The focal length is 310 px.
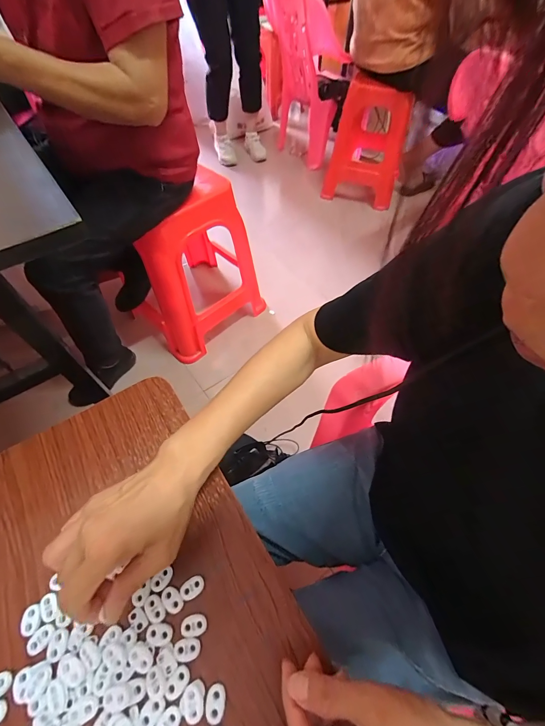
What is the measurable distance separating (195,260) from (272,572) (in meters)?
1.193

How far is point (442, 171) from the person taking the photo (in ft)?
5.344

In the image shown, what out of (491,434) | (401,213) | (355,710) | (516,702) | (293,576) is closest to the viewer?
(355,710)

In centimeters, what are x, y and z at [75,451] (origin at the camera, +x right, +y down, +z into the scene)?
(-23.5, 10.6, 37.2)

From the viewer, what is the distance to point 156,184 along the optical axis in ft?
2.141

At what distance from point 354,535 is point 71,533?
342mm

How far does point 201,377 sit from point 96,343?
314 millimetres

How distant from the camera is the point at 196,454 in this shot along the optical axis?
0.292 m

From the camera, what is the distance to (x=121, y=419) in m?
0.394

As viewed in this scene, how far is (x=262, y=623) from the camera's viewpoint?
279 mm

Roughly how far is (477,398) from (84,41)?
823 millimetres

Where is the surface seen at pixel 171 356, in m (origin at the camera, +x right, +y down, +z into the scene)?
(-0.343, -0.020, 1.055)

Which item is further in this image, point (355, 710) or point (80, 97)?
point (80, 97)

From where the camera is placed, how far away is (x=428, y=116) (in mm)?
1408

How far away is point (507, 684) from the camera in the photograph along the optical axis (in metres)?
0.275

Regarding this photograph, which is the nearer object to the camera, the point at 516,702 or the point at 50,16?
the point at 516,702

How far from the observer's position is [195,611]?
28.7 centimetres

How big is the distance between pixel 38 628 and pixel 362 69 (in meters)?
1.808

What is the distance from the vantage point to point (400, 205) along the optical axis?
5.129ft

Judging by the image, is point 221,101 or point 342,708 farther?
point 221,101

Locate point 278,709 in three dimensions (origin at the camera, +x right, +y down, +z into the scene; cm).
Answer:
(0.5, 29.4, 26.5)

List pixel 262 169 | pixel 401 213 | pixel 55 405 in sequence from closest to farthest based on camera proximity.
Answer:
pixel 55 405 → pixel 401 213 → pixel 262 169

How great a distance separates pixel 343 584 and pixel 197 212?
829 millimetres
